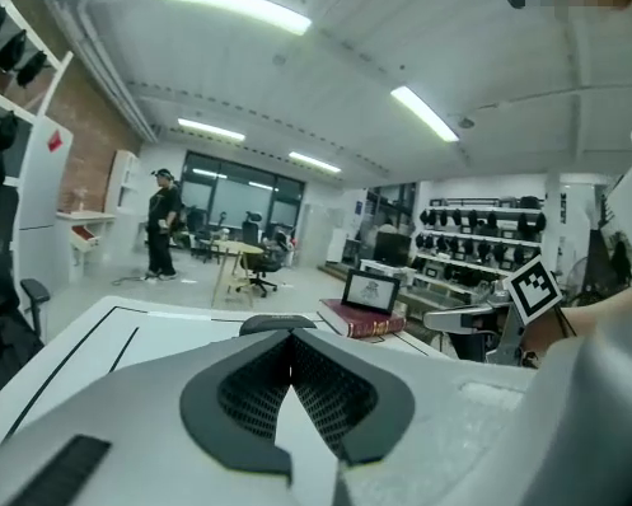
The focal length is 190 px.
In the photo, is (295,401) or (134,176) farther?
(134,176)

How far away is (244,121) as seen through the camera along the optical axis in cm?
259.4

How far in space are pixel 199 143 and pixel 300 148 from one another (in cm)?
244.1

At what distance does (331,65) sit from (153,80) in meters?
2.68

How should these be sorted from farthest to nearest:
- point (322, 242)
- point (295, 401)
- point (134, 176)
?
point (322, 242), point (134, 176), point (295, 401)

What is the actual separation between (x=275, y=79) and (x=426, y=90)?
1.85 metres

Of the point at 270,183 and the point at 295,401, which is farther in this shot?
the point at 270,183

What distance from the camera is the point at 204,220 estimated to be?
4.00 meters

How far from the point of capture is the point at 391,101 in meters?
1.97

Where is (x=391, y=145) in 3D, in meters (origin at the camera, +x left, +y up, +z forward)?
(-1.405, 1.896, 3.079)

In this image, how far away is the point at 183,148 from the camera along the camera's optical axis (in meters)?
3.36

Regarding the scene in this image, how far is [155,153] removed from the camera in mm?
3035

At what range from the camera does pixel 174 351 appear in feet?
0.87

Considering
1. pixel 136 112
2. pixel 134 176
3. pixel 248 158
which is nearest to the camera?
pixel 136 112

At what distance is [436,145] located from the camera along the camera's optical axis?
2699 millimetres

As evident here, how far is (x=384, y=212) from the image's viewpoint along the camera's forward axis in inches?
227.50

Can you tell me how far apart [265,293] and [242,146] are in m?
3.62

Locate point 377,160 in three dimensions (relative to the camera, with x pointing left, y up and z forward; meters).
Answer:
(-1.370, 1.967, 3.839)

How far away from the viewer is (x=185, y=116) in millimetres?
2610

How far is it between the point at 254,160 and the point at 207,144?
1.23 metres

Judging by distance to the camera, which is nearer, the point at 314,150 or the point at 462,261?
the point at 462,261

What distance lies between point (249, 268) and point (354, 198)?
13.545ft

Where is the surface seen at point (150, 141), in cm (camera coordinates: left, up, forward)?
(364.1, 243.6, 288.6)
